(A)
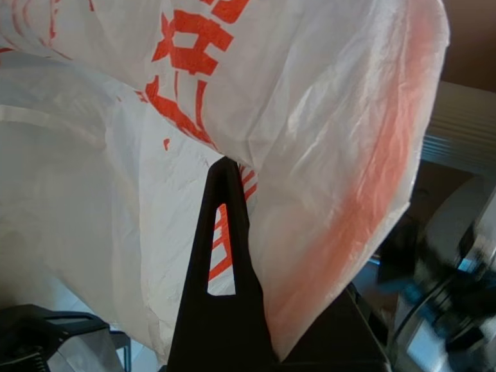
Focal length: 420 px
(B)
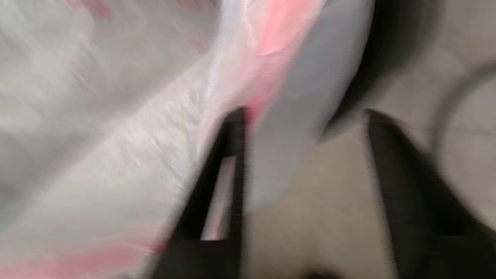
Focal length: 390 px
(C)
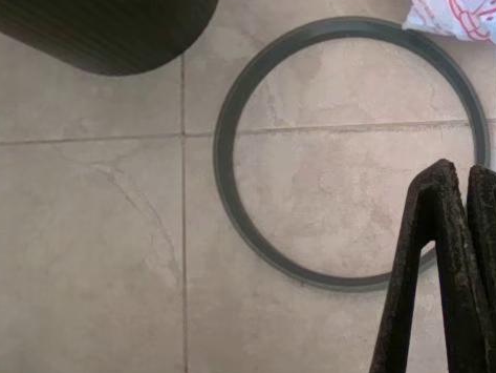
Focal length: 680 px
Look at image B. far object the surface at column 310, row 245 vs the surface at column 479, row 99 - The surface at column 310, row 245.
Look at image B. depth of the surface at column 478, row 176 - 472 millimetres.
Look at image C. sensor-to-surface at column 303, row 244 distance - 623 millimetres.
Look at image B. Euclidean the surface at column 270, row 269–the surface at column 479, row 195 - 403 millimetres.
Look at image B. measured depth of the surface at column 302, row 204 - 650 millimetres.
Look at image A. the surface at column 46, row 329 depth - 526 millimetres.
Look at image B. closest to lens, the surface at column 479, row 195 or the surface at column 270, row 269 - The surface at column 479, row 195.
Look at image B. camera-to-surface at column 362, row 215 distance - 587 millimetres.
